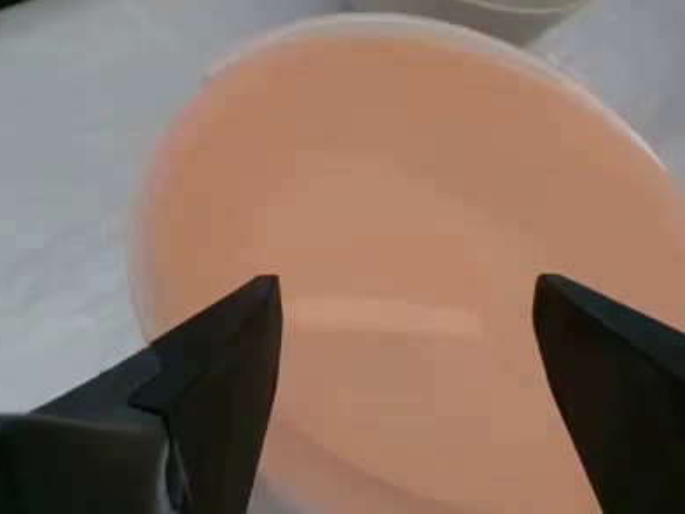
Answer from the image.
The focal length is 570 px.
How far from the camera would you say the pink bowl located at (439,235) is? about 9.4 inches
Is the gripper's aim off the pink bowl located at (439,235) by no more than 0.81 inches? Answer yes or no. no
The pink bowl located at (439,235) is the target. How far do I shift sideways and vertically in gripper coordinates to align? 1.0 inches to the right, 1.5 inches down
